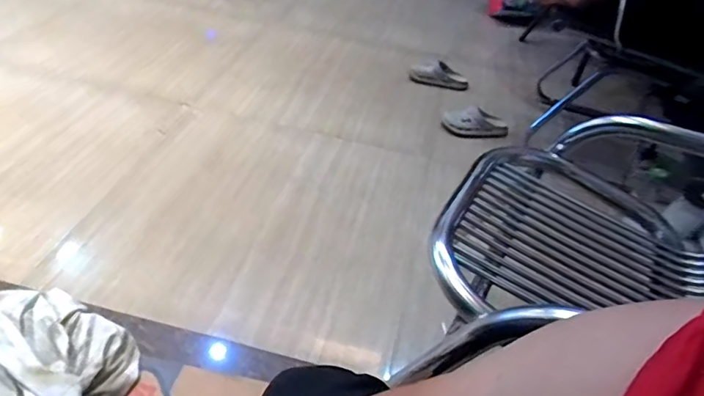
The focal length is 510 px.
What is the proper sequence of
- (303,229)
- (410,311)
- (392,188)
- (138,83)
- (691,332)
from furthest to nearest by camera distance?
1. (138,83)
2. (392,188)
3. (303,229)
4. (410,311)
5. (691,332)

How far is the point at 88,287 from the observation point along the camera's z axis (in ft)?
3.88

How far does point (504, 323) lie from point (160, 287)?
2.826 ft

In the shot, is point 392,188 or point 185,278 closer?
point 185,278

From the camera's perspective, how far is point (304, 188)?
57.58 inches

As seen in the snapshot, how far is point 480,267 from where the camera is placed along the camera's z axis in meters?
0.73

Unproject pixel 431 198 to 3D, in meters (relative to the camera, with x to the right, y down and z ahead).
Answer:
(0.249, 0.001, 1.597)

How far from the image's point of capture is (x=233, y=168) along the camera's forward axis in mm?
1404

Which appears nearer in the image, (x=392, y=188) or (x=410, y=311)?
(x=410, y=311)

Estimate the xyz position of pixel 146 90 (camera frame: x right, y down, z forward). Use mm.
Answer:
(-723, -378, 1792)

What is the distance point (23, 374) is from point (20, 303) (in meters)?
0.17

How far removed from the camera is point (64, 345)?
35.26 inches

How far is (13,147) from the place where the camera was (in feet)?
4.76

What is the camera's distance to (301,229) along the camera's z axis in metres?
1.37

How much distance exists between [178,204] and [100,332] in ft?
1.38

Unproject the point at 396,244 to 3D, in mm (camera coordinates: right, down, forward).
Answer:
(120, 126, 1378)

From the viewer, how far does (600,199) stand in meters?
0.92

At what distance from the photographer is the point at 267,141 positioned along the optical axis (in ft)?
5.40

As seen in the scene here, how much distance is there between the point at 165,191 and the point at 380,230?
1.871ft

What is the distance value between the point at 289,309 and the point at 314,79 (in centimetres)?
110.3

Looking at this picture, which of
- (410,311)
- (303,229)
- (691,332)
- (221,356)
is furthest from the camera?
(303,229)

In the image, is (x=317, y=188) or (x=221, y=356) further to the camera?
(x=317, y=188)

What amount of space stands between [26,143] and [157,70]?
19.93 inches
